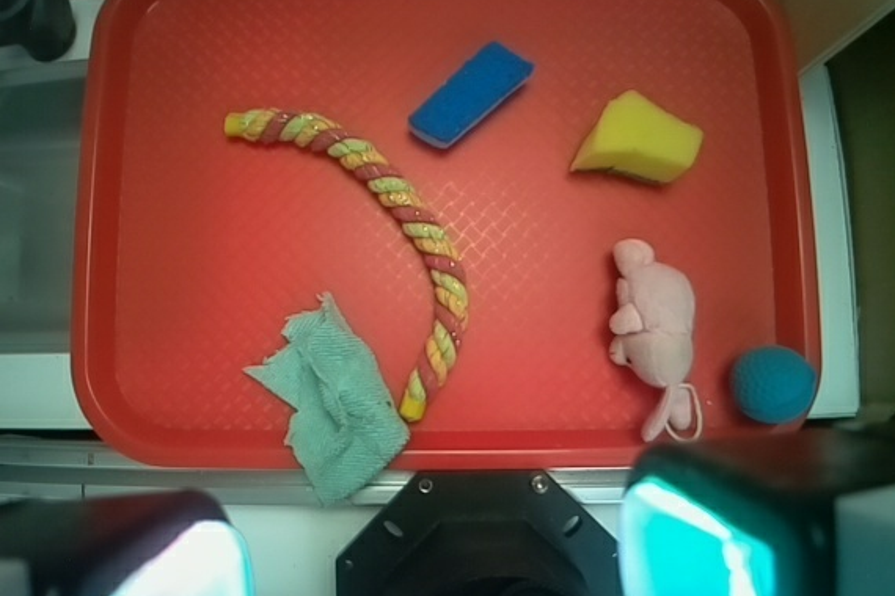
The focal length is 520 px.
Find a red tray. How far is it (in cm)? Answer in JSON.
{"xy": [168, 410], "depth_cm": 28.0}
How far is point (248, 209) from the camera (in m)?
0.285
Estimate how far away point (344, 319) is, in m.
0.284
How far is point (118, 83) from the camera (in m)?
0.285
